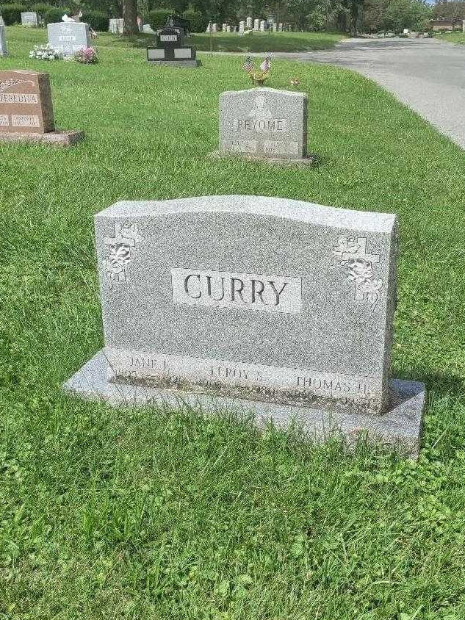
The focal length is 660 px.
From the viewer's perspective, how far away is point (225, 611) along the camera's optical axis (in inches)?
91.5

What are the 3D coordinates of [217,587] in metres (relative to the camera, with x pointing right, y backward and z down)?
(-0.06, -2.40, 1.00)

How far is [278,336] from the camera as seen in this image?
123 inches

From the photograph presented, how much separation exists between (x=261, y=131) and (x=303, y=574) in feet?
23.5

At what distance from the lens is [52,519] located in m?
2.69

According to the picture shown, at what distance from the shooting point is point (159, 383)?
3.40 metres

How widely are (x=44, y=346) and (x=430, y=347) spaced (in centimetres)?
237

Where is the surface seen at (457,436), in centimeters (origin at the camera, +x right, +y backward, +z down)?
(107, -314, 60)

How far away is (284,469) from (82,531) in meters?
0.87

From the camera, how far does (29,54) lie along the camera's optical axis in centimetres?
2104

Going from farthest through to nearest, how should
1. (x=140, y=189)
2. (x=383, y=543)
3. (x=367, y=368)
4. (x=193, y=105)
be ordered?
(x=193, y=105), (x=140, y=189), (x=367, y=368), (x=383, y=543)

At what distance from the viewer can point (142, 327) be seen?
3324 mm

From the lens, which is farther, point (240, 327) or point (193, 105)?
point (193, 105)

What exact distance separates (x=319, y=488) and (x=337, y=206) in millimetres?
4312

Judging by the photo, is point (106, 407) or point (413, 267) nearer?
point (106, 407)

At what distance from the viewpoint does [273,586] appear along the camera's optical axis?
2400 mm

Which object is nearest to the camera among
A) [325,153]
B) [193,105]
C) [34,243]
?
[34,243]

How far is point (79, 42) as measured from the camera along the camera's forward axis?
21.8 meters

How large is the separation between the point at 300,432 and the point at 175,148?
6694 mm

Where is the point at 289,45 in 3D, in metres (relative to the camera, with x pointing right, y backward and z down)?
(2.91, -33.58, -13.58)

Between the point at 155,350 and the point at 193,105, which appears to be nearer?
the point at 155,350

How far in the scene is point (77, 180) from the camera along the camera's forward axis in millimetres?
7099

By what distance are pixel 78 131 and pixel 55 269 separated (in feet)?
16.8
